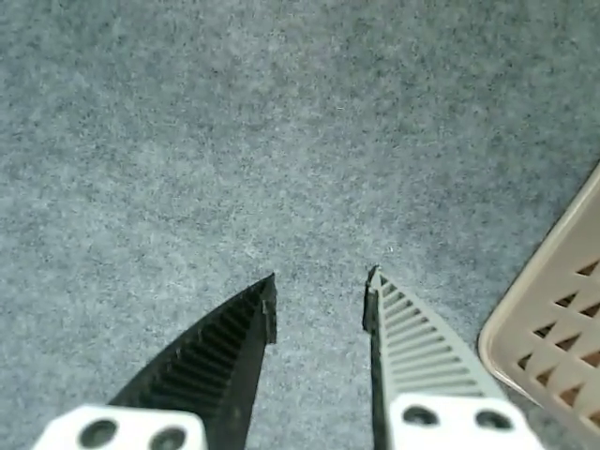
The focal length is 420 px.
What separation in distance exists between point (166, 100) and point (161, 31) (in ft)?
0.102

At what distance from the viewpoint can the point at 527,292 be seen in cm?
20.2

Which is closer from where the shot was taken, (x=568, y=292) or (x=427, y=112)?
(x=568, y=292)

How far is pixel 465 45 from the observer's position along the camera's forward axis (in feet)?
0.644

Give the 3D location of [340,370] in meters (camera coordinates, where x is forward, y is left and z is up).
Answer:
(0.205, -0.020, -0.071)

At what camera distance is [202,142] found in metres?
0.198

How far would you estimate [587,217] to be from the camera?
19.3cm

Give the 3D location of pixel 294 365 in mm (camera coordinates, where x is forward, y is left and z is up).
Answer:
(205, 2, -68)

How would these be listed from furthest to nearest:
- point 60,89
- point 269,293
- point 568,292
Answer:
point 60,89 → point 568,292 → point 269,293

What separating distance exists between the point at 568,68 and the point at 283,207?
14.8 centimetres

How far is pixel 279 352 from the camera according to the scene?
0.204m

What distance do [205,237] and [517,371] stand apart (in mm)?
148

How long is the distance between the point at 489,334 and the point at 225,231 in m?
0.136

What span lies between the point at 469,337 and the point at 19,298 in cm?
21.6

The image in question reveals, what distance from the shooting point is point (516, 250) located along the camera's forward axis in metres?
0.203

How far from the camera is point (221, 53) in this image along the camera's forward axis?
0.195 metres

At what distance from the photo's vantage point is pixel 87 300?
202mm

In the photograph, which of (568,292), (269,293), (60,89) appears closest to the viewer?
(269,293)

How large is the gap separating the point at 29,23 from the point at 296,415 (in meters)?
0.223

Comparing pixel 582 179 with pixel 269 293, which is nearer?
pixel 269 293

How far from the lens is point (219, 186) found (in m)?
0.199

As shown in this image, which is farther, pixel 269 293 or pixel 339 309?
pixel 339 309

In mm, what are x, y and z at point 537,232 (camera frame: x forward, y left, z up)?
(202, -113, -4)
